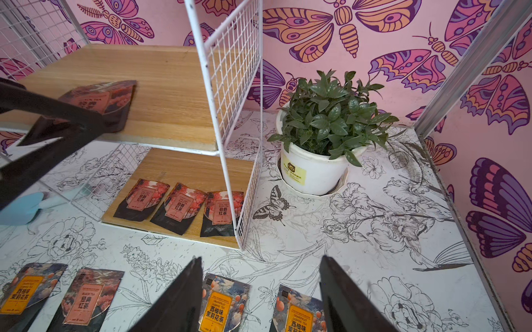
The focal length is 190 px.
Sideways, where's the potted plant near (331, 114) compared to the fingertips?
[a] 0.095m to the right
[b] 0.095m to the left
[a]
From this vantage point, how far off is the potted plant near (331, 114)?
[a] 0.905m
[b] 1.693m
[c] 0.259m
[d] 0.484m
[c]
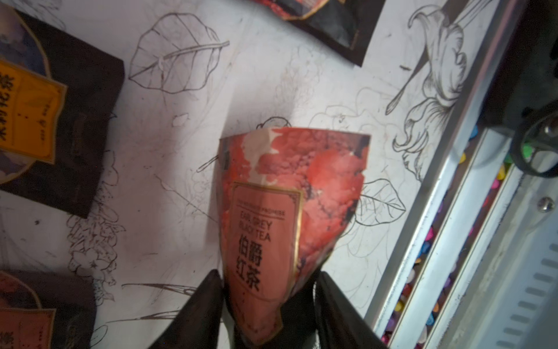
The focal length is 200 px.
Sideways, where's the curled reddish tea bag near (289, 187) compared to the fingertips?
0.007m to the right.
From this vantage point, how far off is the curled reddish tea bag near (289, 187)?
[a] 0.129m
[b] 0.066m
[b]
